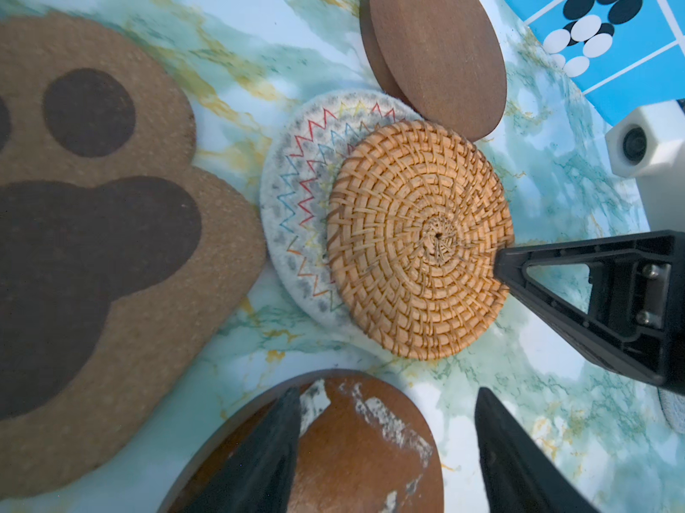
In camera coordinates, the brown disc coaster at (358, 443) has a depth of 10.9 cm.
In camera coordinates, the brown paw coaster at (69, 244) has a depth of 7.7 cm.
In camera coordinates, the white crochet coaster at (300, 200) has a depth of 11.5 cm.
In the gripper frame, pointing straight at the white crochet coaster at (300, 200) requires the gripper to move up.
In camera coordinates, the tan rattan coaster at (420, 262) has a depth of 13.6 cm.
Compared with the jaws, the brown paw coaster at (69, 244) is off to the left.
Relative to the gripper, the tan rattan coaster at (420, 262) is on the right.
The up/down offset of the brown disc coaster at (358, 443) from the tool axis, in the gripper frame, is 2.6 cm down.
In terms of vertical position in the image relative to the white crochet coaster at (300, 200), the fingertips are further down.
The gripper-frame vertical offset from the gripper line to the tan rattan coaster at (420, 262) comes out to 1.7 cm up.
